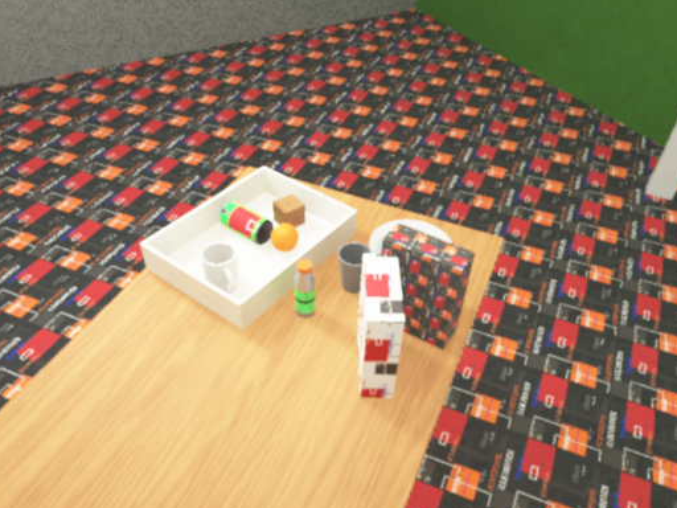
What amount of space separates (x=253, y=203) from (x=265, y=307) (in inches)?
15.27

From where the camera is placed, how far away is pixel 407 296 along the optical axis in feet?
3.759

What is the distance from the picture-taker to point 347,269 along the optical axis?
4.066ft

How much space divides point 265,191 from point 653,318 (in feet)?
5.480

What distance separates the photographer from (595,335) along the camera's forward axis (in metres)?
2.209

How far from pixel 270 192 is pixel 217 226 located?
0.612 ft

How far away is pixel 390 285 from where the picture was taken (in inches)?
39.63

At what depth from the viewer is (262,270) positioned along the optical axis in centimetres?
133.9

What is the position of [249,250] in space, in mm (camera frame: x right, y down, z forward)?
(-212, -7, 1390)

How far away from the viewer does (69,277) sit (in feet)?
7.785

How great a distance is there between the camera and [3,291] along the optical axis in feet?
7.550

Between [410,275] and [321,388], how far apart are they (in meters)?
0.273

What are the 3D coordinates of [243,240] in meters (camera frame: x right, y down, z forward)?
(-0.229, -0.033, 1.419)

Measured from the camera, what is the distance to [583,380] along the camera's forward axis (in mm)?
2045

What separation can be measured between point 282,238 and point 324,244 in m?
0.098

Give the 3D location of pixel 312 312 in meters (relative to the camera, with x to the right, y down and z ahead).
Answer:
(-0.055, 0.126, 1.233)

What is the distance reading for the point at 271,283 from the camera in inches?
48.11

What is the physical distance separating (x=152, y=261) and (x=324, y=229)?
1.369 feet
